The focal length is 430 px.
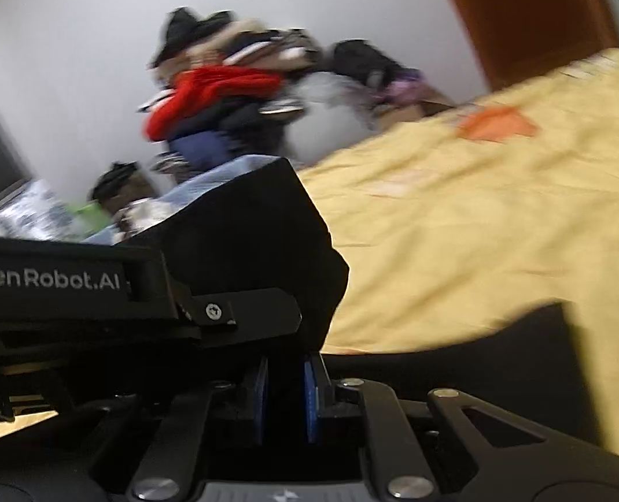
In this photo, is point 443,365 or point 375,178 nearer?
point 443,365

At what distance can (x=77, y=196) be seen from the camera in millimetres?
2735

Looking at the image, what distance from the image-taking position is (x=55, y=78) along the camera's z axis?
2576 millimetres

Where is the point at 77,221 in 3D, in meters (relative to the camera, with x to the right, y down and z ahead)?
(-1.358, -0.180, 2.277)

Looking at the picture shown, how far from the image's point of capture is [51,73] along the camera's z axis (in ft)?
8.38

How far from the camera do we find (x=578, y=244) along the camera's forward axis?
24.8 centimetres

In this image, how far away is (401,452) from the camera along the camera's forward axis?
66mm

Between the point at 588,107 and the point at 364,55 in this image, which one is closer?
the point at 588,107

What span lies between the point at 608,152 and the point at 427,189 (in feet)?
0.62

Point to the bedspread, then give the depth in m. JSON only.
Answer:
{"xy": [521, 196], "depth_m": 0.330}

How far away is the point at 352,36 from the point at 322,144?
811mm

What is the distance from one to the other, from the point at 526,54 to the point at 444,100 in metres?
0.58

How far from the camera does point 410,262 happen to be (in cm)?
33.7

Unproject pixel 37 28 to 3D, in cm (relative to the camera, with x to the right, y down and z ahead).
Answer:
(-194.7, -164.8, 238.4)

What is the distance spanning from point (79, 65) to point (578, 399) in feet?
10.52

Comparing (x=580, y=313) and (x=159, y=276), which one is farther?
(x=580, y=313)

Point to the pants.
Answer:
(279, 232)

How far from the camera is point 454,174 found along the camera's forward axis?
427 millimetres

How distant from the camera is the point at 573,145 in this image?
1.135 ft
